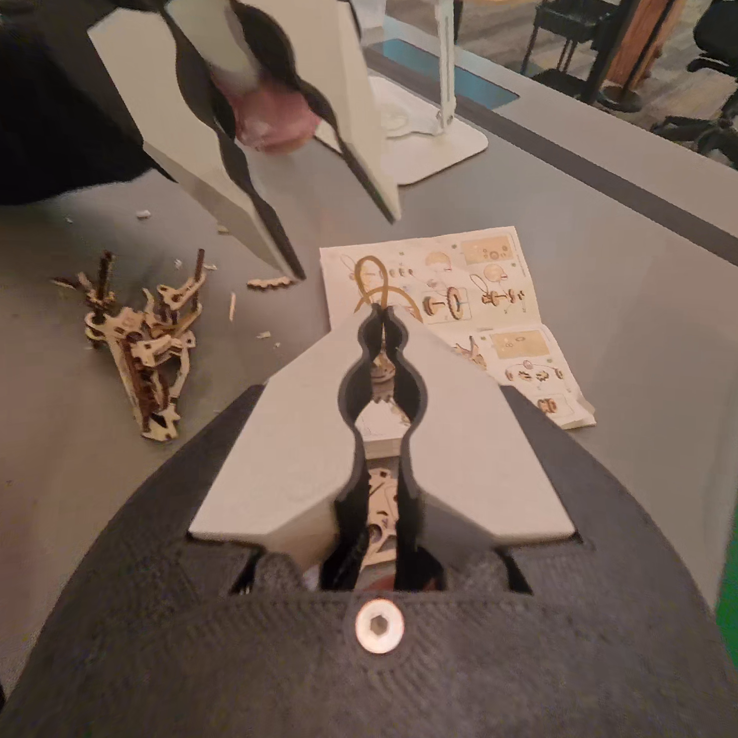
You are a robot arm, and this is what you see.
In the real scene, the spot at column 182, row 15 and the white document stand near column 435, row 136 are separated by 37.4 cm, point to point.
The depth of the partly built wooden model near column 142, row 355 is 23.5 cm.
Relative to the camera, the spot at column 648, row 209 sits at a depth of 40.3 cm.
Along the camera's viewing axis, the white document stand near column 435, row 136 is 45.3 cm out.
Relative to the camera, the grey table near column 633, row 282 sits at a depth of 34.2 cm.
